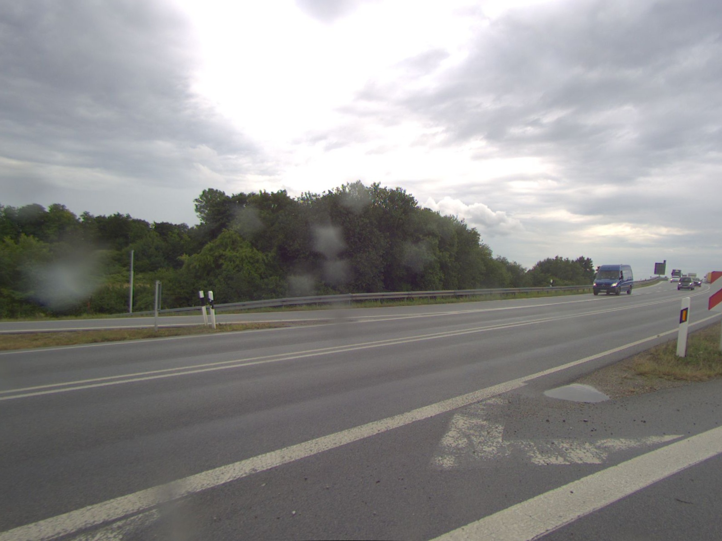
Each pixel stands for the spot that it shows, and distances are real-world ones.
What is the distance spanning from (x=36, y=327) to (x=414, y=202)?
34472 millimetres

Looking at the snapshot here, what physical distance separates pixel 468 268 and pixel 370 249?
773 inches

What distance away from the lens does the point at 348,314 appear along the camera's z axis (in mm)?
16460

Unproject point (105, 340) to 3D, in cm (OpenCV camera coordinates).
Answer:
(-554, 145, 952)

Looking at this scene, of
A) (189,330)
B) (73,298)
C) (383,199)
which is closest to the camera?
(189,330)

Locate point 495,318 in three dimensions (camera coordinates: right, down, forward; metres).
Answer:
(4.39, 1.50, 14.65)

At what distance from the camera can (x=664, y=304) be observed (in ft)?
28.8

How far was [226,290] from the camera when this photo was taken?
3085cm

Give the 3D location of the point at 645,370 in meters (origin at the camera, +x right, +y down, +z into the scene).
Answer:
(4.26, 1.45, 6.75)

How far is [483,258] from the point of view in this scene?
200 feet

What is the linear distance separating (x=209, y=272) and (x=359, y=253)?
1177cm

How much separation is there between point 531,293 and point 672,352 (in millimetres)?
27550

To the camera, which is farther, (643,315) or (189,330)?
(189,330)

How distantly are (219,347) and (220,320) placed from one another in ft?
15.1

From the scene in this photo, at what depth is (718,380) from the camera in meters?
6.30

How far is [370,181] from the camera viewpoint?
41692 millimetres

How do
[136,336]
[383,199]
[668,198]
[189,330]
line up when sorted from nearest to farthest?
[668,198], [136,336], [189,330], [383,199]

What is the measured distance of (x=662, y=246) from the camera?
9.20m

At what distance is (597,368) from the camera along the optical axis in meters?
6.88

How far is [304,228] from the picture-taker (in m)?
34.4

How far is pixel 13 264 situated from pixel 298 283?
19.5 metres

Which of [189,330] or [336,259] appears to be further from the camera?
[336,259]

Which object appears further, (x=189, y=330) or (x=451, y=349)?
(x=189, y=330)
